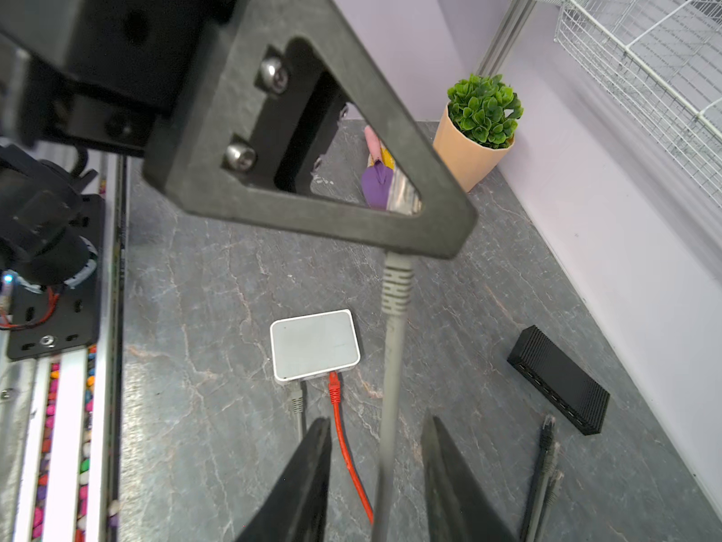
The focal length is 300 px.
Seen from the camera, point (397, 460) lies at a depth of 36 cm.
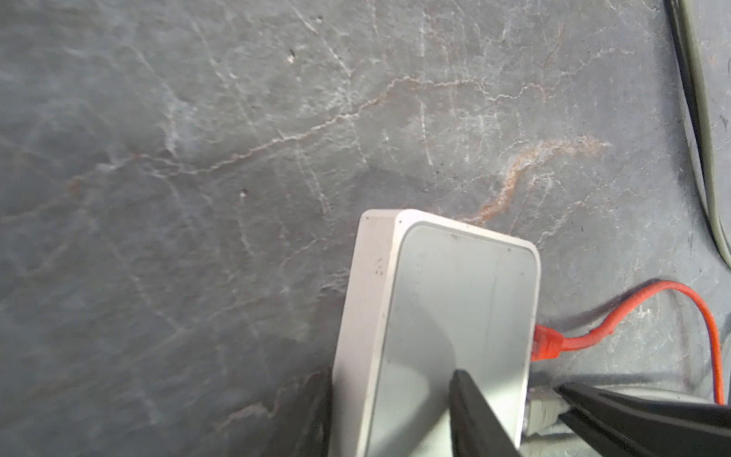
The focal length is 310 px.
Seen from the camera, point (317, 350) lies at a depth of 10 cm.
